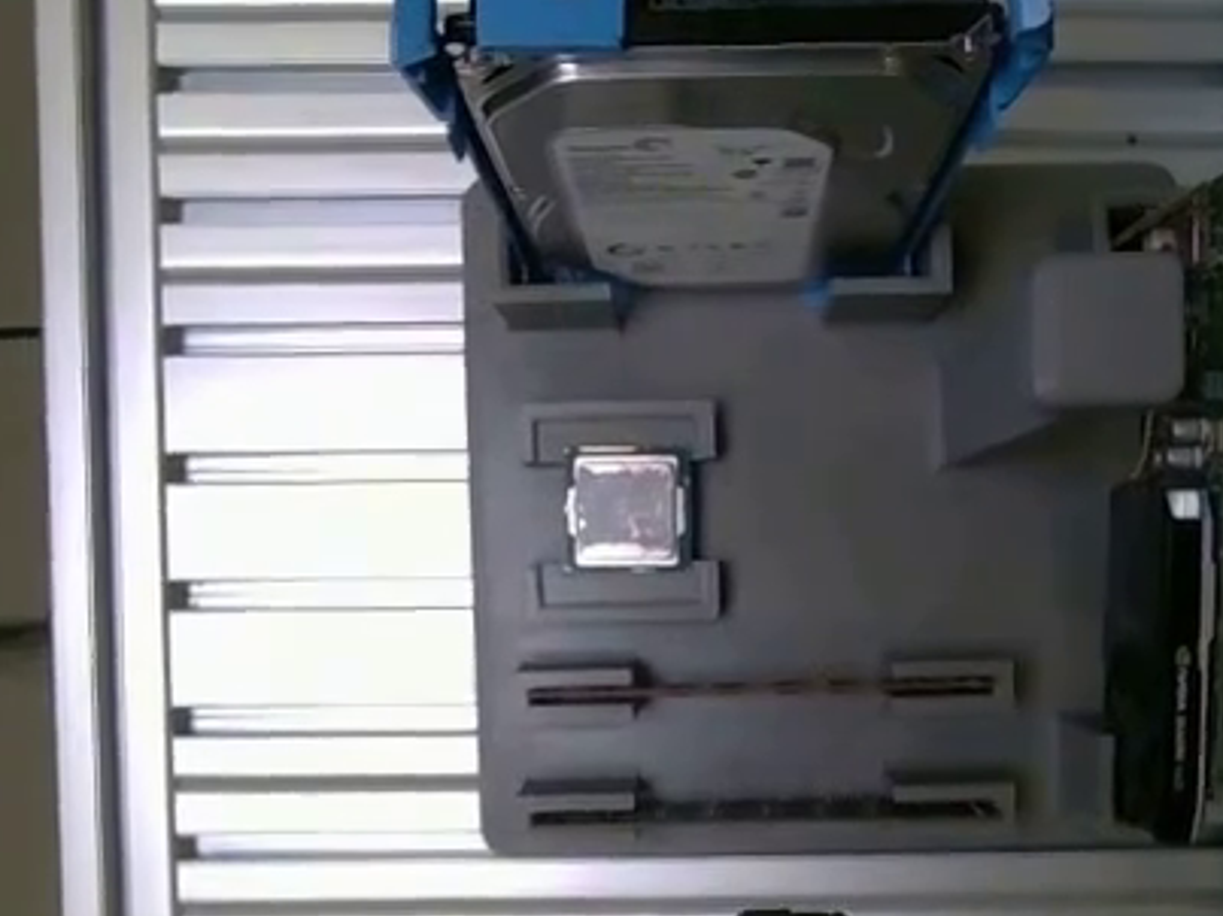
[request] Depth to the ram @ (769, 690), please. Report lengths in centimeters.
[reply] approx. 36.2 centimeters
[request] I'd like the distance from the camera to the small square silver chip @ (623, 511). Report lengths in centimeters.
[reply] approx. 35.0 centimeters
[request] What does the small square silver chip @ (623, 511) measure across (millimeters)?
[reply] approx. 36 millimeters
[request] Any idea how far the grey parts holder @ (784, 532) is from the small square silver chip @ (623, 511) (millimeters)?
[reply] approx. 49 millimeters
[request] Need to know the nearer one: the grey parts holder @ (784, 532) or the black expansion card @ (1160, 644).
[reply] the black expansion card
